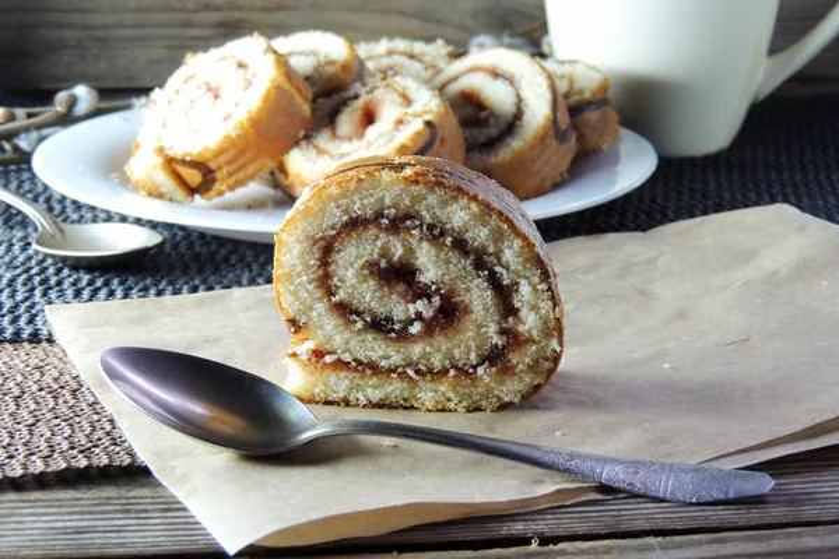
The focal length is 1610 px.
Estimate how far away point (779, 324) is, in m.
0.48
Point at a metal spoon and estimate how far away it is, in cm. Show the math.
Location: (295, 425)
Edges: (105, 375), (765, 492)
Size in the image = sqrt((765 - 105)^2 + (492 - 375)^2) = 670 px
Real size: about 16.9 cm
Depth = focal length * real size / size in the image = 1610 * 16.9 / 670 = 40.6 cm
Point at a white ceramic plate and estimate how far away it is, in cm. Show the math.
Location: (263, 206)
Edges: (37, 172), (636, 185)
Size in the image = sqrt((636 - 37)^2 + (185 - 172)^2) = 599 px
Real size: about 21.4 cm
Depth = focal length * real size / size in the image = 1610 * 21.4 / 599 = 57.5 cm
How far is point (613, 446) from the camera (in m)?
0.41
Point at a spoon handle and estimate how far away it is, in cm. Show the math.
Location: (585, 463)
Edges: (320, 425), (765, 492)
Size in the image = sqrt((765 - 320)^2 + (492 - 425)^2) = 450 px
Real size: about 10.7 cm
Depth = focal length * real size / size in the image = 1610 * 10.7 / 450 = 38.3 cm
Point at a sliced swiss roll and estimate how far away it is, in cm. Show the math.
Location: (414, 291)
Edges: (277, 246), (560, 336)
Size in the image = sqrt((560 - 277)^2 + (336 - 246)^2) = 297 px
Real size: about 7.9 cm
Depth = focal length * real size / size in the image = 1610 * 7.9 / 297 = 42.8 cm
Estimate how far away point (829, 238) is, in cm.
54.0
